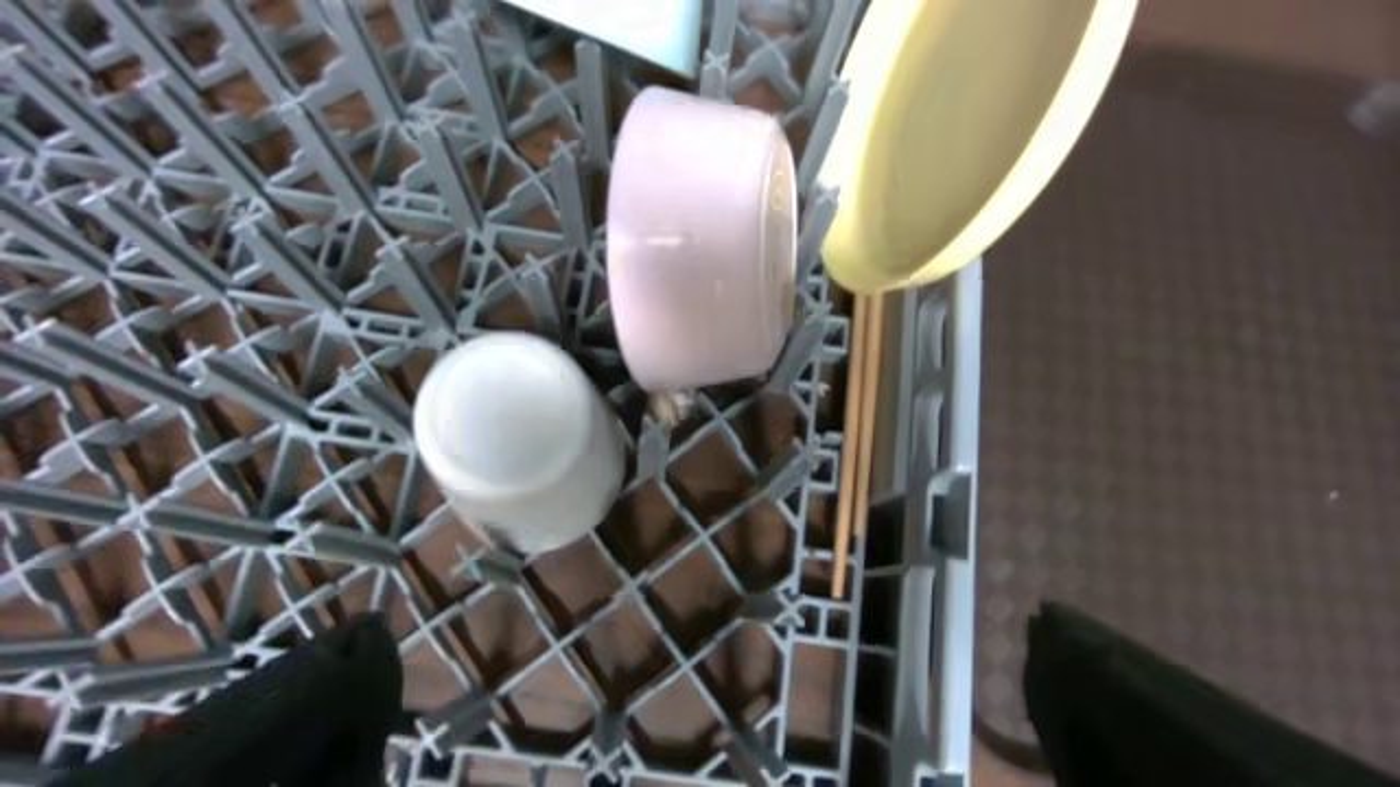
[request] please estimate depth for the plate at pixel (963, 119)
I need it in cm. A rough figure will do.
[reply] approx. 28 centimeters
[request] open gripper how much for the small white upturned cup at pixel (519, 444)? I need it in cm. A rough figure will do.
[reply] approx. 6 centimeters
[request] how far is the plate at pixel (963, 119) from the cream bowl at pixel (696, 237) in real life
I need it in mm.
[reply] approx. 125 millimeters
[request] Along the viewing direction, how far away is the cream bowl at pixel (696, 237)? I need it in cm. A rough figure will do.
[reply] approx. 24 centimeters
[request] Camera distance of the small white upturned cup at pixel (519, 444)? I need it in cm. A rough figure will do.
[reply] approx. 22 centimeters
